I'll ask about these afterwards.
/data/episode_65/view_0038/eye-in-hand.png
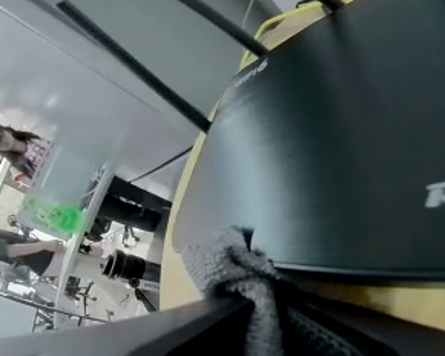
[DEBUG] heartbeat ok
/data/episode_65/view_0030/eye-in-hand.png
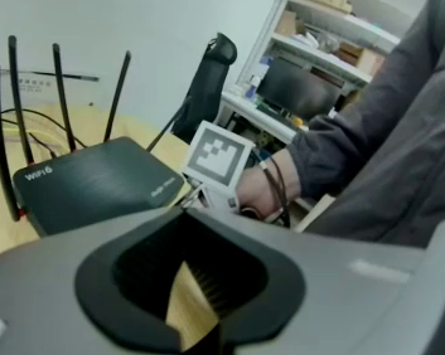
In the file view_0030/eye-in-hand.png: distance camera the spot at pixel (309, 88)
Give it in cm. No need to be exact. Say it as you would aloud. One hundred forty-two centimetres.
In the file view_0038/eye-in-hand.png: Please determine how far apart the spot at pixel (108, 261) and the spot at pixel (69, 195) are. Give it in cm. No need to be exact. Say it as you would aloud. Forty-four centimetres.
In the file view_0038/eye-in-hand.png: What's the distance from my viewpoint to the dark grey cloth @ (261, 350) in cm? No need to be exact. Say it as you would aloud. Nine centimetres.
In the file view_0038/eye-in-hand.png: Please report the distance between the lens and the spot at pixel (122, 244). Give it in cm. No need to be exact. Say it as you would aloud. Three hundred eighteen centimetres.
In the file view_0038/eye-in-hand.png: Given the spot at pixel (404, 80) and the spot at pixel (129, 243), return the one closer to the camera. The spot at pixel (404, 80).
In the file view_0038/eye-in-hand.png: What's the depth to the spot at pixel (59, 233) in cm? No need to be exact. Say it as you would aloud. Eighty-seven centimetres.
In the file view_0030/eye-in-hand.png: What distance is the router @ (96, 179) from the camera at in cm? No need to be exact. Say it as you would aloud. Twenty-six centimetres.
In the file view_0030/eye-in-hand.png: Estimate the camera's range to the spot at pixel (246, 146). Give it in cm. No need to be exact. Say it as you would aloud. Twenty-two centimetres.
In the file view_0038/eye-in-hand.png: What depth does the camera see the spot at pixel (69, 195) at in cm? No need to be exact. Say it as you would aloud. Ninety-one centimetres.
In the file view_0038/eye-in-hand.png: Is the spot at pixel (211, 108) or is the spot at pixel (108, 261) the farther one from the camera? The spot at pixel (108, 261).
